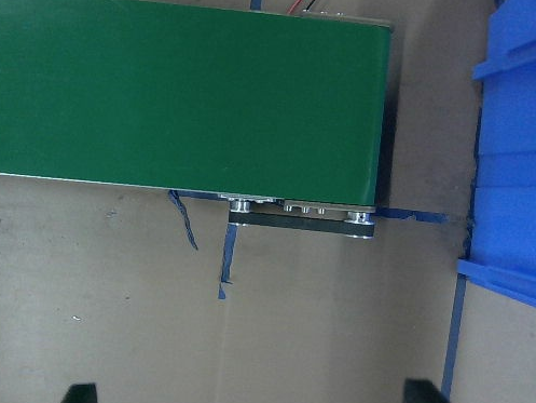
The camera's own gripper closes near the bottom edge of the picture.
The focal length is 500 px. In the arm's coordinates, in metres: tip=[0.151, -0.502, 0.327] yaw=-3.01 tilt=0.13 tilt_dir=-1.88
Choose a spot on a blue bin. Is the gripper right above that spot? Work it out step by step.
Blue bin: at (511, 254)
Spot straight below the gripper: (205, 273)
Gap right in the image ≈ 0.261 m
Gap up in the image ≈ 0.017 m
Image right, in the arm's axes = (cos(yaw), sin(yaw)) = (cos(-3.01), sin(-3.01)) = (-0.991, -0.131)
Image up, in the arm's axes = (-sin(yaw), cos(yaw)) = (0.131, -0.991)
Move = gap right × image right + gap up × image up = 0.261 × (-0.991, -0.131) + 0.017 × (0.131, -0.991) = (-0.256, -0.051) m
New position = tip + move = (0.151, -0.502) + (-0.256, -0.051) = (-0.105, -0.553) m
Distance to move = √((-0.256)² + (-0.051)²) = 0.261 m
Lined up (within 0.02 m)? 0.261 ≥ 0.02, so no
